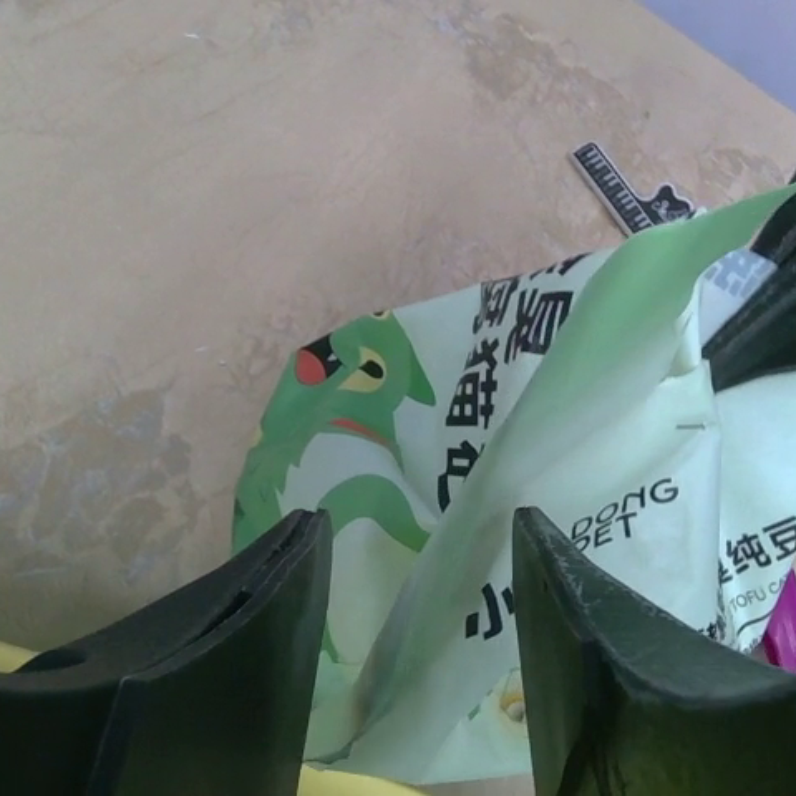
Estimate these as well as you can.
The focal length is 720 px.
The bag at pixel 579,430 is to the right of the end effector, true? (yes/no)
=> Yes
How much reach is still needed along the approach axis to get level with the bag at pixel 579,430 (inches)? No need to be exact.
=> Roughly 1 in
